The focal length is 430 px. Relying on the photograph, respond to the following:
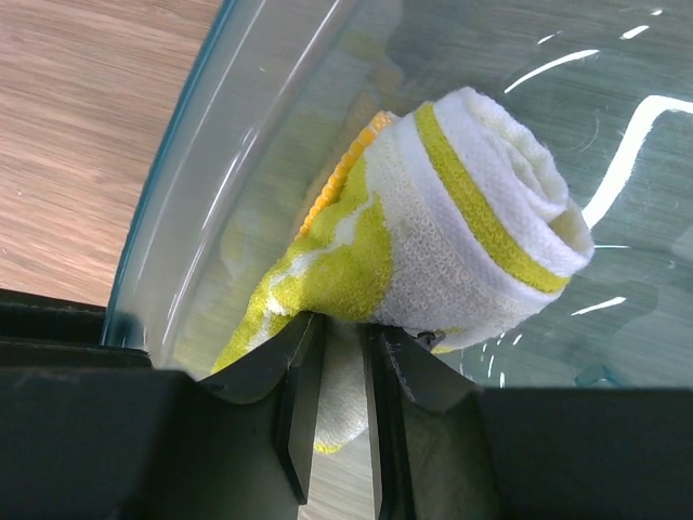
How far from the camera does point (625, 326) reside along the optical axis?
147 mm

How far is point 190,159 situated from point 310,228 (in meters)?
0.071

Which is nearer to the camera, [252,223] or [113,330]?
[113,330]

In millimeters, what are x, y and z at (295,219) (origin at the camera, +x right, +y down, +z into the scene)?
(-21, -16, 167)

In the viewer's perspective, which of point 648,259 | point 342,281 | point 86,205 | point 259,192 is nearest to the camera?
point 342,281

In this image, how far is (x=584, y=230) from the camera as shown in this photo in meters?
0.097

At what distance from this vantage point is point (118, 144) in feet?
0.580

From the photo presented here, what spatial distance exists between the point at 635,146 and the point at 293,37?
4.39 inches

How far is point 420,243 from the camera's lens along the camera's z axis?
96mm

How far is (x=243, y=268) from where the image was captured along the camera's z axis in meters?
0.184

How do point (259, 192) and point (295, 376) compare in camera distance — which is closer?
point (295, 376)

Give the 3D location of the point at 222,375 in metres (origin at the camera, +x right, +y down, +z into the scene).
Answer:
(-0.025, 0.023, 0.083)

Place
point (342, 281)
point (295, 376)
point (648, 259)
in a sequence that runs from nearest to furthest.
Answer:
1. point (295, 376)
2. point (342, 281)
3. point (648, 259)

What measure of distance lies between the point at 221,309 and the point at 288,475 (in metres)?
0.130

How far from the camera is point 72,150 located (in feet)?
0.607

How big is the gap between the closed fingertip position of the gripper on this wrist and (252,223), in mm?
54

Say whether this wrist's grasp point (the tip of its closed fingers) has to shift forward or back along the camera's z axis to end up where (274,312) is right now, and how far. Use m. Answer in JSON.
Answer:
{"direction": "back", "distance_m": 0.023}

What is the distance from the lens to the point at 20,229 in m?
0.216

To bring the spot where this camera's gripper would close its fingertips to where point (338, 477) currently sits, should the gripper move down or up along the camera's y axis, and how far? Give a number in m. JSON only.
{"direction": "down", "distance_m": 0.098}

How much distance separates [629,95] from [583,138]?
0.051 feet

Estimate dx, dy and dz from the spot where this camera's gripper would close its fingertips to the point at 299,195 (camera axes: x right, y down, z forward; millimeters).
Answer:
(-16, -42, 13)

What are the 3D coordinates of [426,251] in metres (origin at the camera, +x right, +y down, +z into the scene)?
(0.018, -0.002, 0.096)

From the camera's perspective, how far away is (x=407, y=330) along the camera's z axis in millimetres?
112

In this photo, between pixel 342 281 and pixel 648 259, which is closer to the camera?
pixel 342 281

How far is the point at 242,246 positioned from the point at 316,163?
0.168 ft

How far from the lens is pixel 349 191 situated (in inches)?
4.58

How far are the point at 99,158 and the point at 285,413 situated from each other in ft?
0.537
